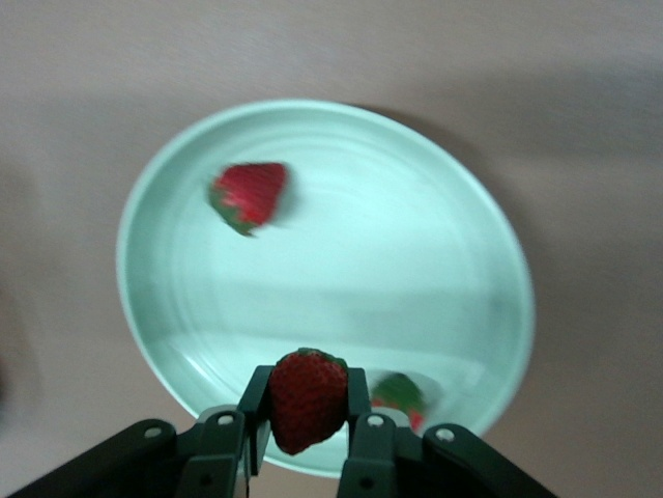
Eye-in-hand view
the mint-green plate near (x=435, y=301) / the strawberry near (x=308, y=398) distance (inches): 3.5
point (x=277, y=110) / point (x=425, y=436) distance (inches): 5.0
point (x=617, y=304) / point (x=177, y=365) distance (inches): 9.0
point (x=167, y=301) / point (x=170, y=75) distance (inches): 4.6
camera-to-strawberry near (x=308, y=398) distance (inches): 5.2
